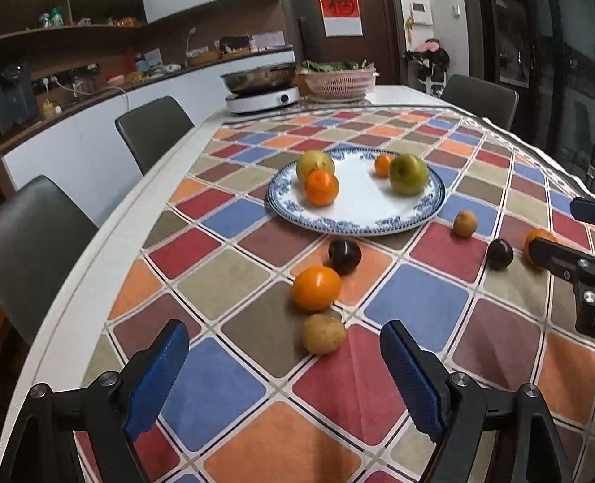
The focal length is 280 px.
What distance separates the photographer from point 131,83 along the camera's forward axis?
1308mm

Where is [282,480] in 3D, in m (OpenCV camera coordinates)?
(-0.006, 0.130, 0.108)

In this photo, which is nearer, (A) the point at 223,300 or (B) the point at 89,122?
(A) the point at 223,300

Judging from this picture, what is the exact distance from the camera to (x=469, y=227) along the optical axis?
23.0cm

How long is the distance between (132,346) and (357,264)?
20.0 cm

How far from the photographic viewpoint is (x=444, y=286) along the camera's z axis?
200mm

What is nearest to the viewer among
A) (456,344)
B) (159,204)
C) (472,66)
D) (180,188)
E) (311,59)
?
(456,344)

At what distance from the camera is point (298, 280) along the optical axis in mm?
195

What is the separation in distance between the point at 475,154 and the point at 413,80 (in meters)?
2.050

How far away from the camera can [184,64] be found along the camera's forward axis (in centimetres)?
173.9

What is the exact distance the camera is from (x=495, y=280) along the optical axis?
0.638ft

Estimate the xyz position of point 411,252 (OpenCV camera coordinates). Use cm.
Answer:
(10.4, 0.9, 23.7)

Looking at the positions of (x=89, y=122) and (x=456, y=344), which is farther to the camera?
(x=89, y=122)

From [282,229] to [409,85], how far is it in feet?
7.792

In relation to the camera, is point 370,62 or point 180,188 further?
point 370,62

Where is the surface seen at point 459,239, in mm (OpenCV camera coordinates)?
(161, -3, 240)

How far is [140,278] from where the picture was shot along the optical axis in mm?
255

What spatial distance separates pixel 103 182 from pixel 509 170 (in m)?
1.304

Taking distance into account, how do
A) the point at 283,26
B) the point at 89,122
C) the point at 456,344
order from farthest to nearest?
the point at 283,26, the point at 89,122, the point at 456,344

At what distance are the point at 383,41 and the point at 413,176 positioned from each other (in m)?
2.431

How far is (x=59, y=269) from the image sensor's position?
51.2 cm

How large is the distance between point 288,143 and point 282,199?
240 millimetres

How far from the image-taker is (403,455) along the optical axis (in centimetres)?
11.0
